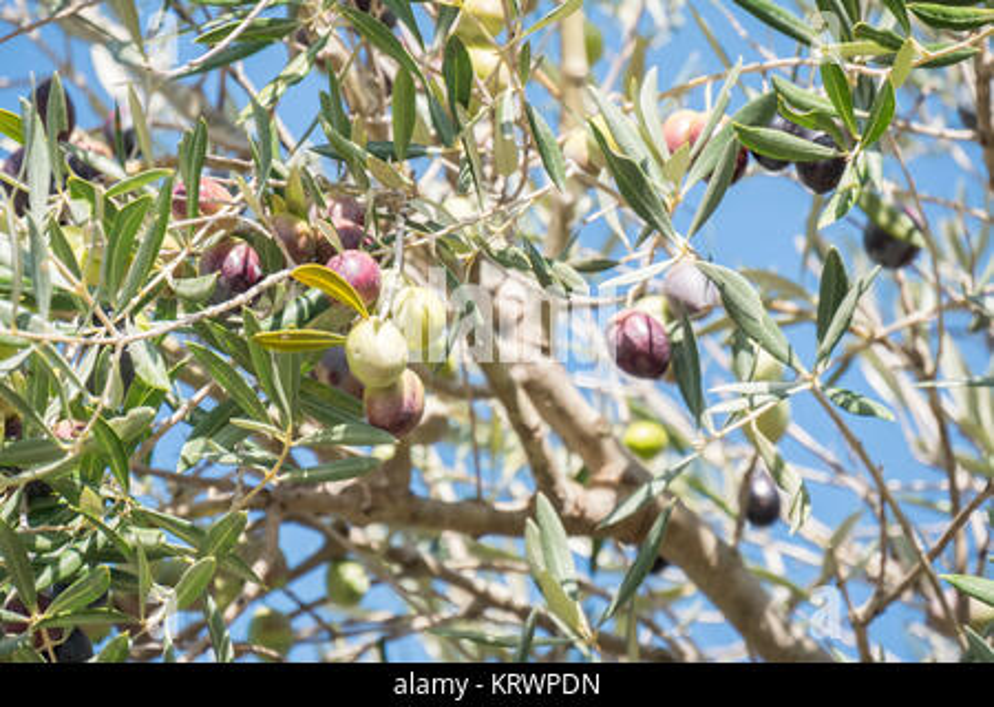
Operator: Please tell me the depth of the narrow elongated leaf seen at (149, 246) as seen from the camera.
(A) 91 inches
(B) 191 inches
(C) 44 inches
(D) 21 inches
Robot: (D) 21 inches
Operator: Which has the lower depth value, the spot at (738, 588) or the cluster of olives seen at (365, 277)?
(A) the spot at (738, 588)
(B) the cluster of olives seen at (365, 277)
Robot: (B) the cluster of olives seen at (365, 277)
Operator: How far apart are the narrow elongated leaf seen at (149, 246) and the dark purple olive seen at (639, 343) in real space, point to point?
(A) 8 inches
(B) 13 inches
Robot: (A) 8 inches
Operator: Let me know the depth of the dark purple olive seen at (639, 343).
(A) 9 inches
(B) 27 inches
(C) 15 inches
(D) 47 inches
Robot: (B) 27 inches
